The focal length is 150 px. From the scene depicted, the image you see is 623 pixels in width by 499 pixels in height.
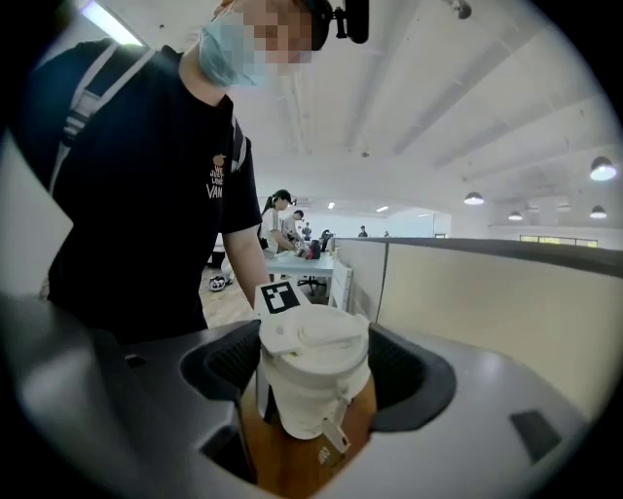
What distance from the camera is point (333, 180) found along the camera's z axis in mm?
4039

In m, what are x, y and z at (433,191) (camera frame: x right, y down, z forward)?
(3.945, -1.955, 3.839)

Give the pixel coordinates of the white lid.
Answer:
(314, 335)

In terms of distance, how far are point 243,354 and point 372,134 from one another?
166.36 inches

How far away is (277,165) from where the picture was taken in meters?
3.856

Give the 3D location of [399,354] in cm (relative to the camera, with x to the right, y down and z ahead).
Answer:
(4.8, 5.8, 6.5)

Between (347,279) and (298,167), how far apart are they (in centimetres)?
412.8

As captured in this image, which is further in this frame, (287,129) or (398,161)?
(398,161)

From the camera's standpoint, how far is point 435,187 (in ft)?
12.344

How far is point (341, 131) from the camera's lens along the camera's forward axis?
9.230 feet

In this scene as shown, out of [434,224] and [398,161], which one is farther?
[434,224]

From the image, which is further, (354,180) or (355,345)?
(354,180)

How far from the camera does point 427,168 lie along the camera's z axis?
360.3 centimetres

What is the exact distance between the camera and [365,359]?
0.091 meters

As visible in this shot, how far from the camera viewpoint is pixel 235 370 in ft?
0.232

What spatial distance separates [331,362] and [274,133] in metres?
4.049

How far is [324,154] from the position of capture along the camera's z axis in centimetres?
372.8

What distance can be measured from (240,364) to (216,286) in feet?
11.853
